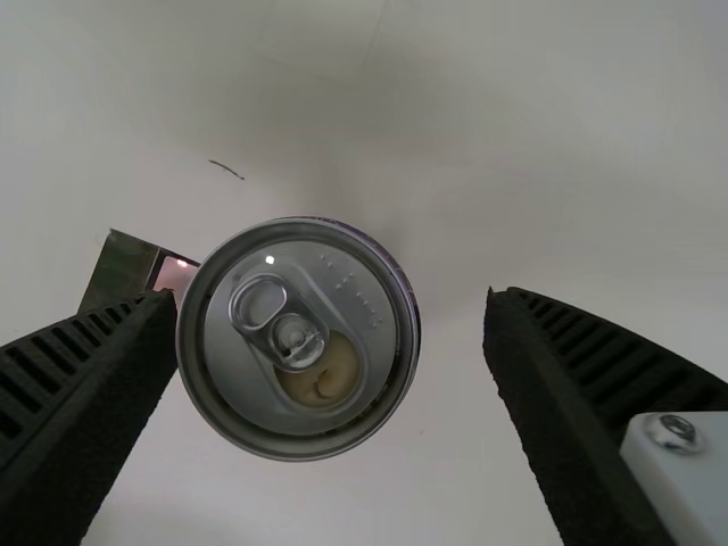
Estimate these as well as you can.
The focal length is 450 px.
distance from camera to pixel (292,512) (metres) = 0.255
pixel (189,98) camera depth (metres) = 0.263
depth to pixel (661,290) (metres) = 0.252
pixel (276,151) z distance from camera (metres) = 0.261
